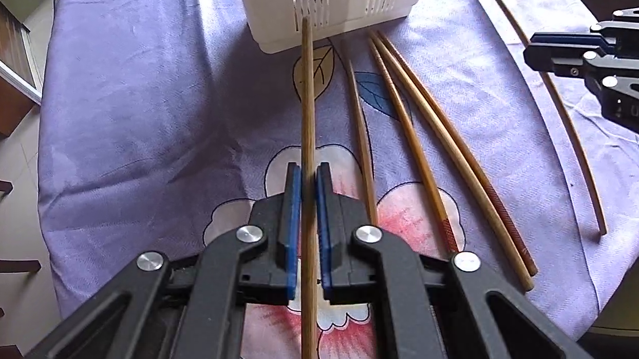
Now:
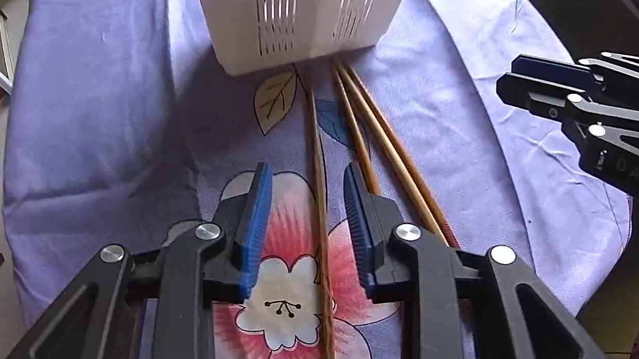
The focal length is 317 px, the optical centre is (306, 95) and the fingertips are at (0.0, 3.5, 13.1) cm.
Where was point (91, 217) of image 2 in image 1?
[130, 206]
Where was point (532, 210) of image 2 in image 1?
[573, 173]
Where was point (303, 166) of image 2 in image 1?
[347, 138]
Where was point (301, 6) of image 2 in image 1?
out of view
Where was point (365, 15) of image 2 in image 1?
out of view
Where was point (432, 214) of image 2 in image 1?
[478, 179]
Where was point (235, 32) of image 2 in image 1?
[270, 8]
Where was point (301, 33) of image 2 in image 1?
[335, 5]
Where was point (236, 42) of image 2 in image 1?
[271, 19]
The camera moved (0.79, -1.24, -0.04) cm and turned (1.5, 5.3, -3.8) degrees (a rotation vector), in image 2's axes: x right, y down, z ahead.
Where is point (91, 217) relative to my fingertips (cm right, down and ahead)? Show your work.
In image 1: (130, 206)
Lens distortion: too large to triangulate
Depth ≈ 17.8 cm
Right of the camera ≈ -15.6 cm
Down from the camera ≈ 8.8 cm
From the fingertips = (right, down, depth) − fingertips = (-15.6, 8.8, 17.8) − (0.0, 3.5, 13.1) = (-15.6, 5.3, 4.7) cm
Between the fingers? no
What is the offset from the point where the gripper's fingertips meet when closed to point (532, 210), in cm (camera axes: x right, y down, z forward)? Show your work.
In image 1: (573, 173)
Lens distortion: too large to triangulate
Depth ≈ 20.3 cm
Right of the camera ≈ 19.0 cm
Down from the camera ≈ 9.6 cm
From the fingertips = (right, down, depth) − fingertips = (19.0, 9.6, 20.3) − (0.0, 3.5, 13.1) = (19.0, 6.1, 7.2) cm
Between the fingers? no
